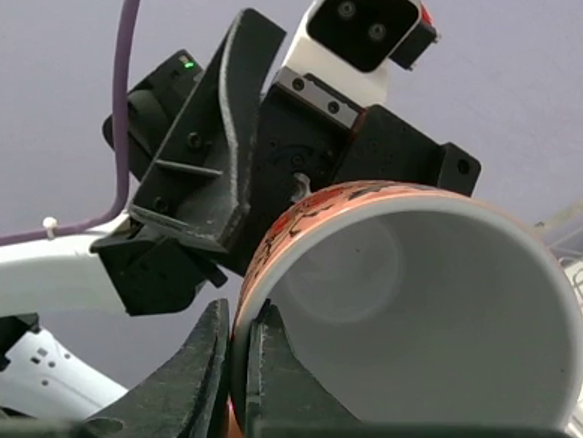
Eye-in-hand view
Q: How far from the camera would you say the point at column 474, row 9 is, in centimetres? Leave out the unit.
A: 68.0
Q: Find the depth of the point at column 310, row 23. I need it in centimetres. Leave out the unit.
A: 28.5
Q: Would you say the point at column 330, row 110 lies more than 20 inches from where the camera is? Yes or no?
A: no
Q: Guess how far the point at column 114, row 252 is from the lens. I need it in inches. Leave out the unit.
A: 14.7
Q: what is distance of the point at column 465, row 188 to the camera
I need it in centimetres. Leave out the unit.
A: 27.8
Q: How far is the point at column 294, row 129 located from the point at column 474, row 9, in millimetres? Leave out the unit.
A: 485
